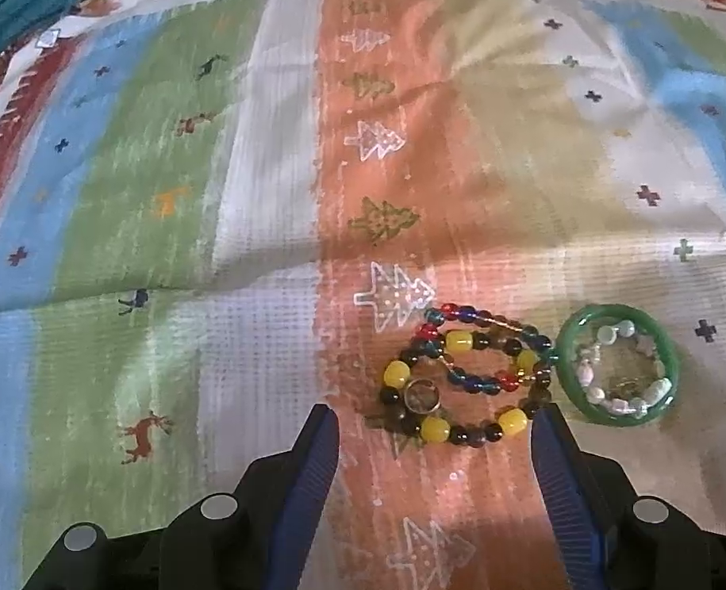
[request] In terms of distance to the camera, which is greater: point 650,549 or the striped cloth seen at 283,220? Reply in plain English.
[reply] It's the striped cloth seen at 283,220.
[request] Depth check: is point 247,419 in front of point 247,74 from the camera's point of view? Yes or no?
[reply] Yes
[request] What distance is point 321,358 from the camera at (inches)? Reply in plain English.
[reply] It's 9.9 inches away.
[request] Depth estimate for point 382,561, please. Report lengths in inches. Reply in plain English.
[reply] Roughly 7.7 inches.
[request] distance the striped cloth seen at 283,220 and point 247,74
Report lengths in inches. Reply in plain English.
[reply] Roughly 6.6 inches.
[request] depth of point 88,507
Report lengths in inches. Reply in plain English.
[reply] Maybe 8.3 inches.
[request] From where this photo was taken, how far away is point 496,367 (inches)? Reply in plain English.
[reply] 9.8 inches, roughly.
